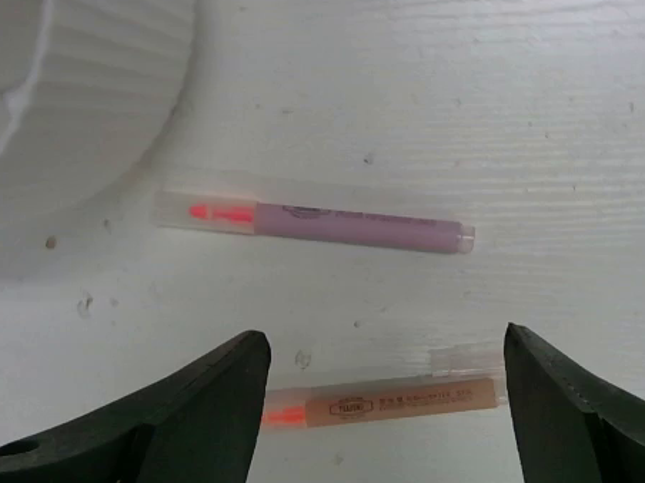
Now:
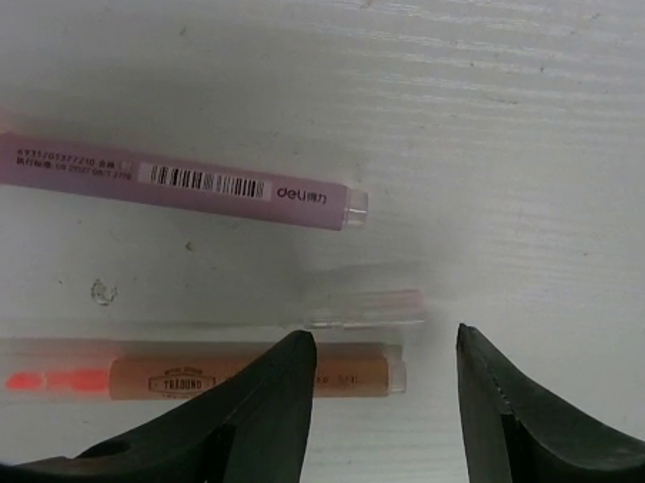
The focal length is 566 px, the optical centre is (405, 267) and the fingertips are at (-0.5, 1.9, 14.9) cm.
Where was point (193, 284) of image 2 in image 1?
[358, 346]
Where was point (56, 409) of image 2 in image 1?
[269, 440]
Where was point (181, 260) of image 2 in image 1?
[351, 334]
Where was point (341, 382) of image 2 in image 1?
[460, 396]
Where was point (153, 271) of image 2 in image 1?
[333, 340]
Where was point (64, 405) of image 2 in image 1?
[277, 434]
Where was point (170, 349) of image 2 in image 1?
[342, 389]
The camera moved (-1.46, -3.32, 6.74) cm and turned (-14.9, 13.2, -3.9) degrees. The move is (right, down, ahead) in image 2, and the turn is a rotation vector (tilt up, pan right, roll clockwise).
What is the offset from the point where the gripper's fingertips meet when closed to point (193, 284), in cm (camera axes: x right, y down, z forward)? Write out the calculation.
Match in image 1: (358, 346)
Lens distortion: small
Corrected for the turn = (358, 346) rotated by (14.9, -13.2, 3.9) degrees = (221, 189)
Shift in y = 189 - 284 = -95 px
Pixels from centre = 189 - 267 = -78 px
Depth = (focal length · move down - pixels from centre · move ahead) / shift = (566 · (-3.32) - (-78) · 6.74) / (-95) = (-1879.12 - (-525.72)) / (-95) = -1353.4 / (-95) = 14.2 cm
Right of the camera = (x - centre x) · depth / focal length = (193 - 405) · 14.2 / 566 = -5.3 cm
Down from the camera = (y - centre y) · depth / focal length = (284 - 267) · 14.2 / 566 = 0.4 cm
Offset = (right, down, depth) - fingertips = (-5.3, 0.4, 14.2) - (-0.5, 1.9, 14.9) = (-4.8, -1.5, -0.7) cm
If I closed now, would that point be between the fingertips? maybe
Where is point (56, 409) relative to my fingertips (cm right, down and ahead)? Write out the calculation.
Match in image 1: (269, 440)
Lens distortion: small
Corrected for the turn = (269, 440) rotated by (14.9, -13.2, 3.9) degrees = (122, 281)
Shift in y = 281 - 409 = -128 px
Pixels from centre = 281 - 267 = 14 px
Depth = (focal length · move down - pixels from centre · move ahead) / shift = (566 · (-3.32) - 14 · 6.74) / (-128) = (-1879.12 - 94.36) / (-128) = -1973.48 / (-128) = 15.4 cm
Right of the camera = (x - centre x) · depth / focal length = (56 - 405) · 15.4 / 566 = -9.5 cm
Down from the camera = (y - centre y) · depth / focal length = (409 - 267) · 15.4 / 566 = 3.9 cm
Offset = (right, down, depth) - fingertips = (-9.5, 3.9, 15.4) - (-0.5, 1.9, 14.9) = (-9.0, 2.0, 0.5) cm
If I closed now, would that point be between the fingertips? no
